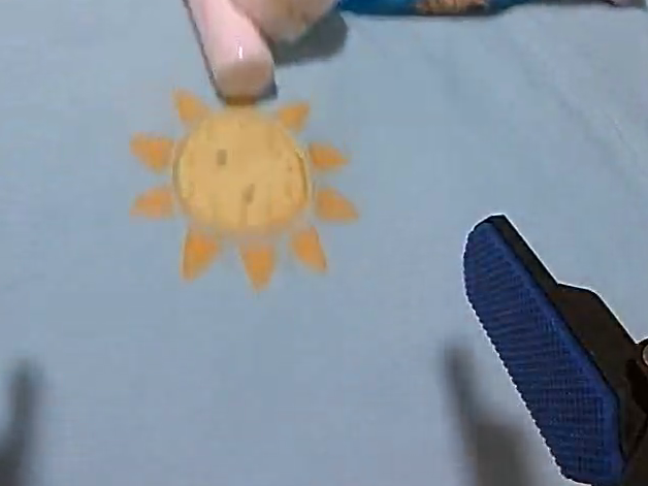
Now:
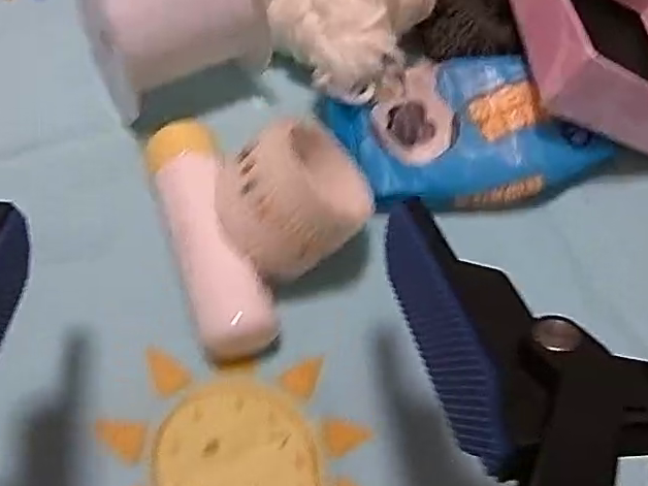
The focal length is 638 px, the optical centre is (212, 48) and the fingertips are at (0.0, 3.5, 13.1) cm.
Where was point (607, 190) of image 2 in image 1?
[548, 13]
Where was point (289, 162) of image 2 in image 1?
out of view
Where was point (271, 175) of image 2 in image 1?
out of view
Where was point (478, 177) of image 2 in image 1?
out of view
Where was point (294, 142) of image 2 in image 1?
out of view
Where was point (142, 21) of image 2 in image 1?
out of view
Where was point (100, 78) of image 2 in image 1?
out of view
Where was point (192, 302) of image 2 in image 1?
[207, 53]
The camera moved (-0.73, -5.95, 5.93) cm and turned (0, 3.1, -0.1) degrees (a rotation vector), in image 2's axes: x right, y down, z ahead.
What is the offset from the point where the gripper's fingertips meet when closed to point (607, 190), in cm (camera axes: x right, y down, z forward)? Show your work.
In image 1: (548, 13)
Lens distortion: too large to triangulate
Depth ≈ 17.1 cm
Right of the camera ≈ 12.5 cm
Down from the camera ≈ 4.5 cm
Offset = (right, down, depth) − fingertips = (12.5, 4.5, 17.1) − (0.0, 3.5, 13.1) = (12.5, 1.0, 4.0) cm
Between the fingers? no
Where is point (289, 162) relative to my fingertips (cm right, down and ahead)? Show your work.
In image 1: out of view, so can't triangulate
Depth ≈ 14.5 cm
Right of the camera = (x − centre x) × depth ÷ focal length = (289 − 212) × 14.5 ÷ 638 = 1.8 cm
Down from the camera = (y − centre y) × depth ÷ focal length = (162 − 48) × 14.5 ÷ 638 = 2.6 cm
Offset = (right, down, depth) − fingertips = (1.8, 2.6, 14.5) − (0.0, 3.5, 13.1) = (1.8, -0.9, 1.4) cm
Between the fingers? no
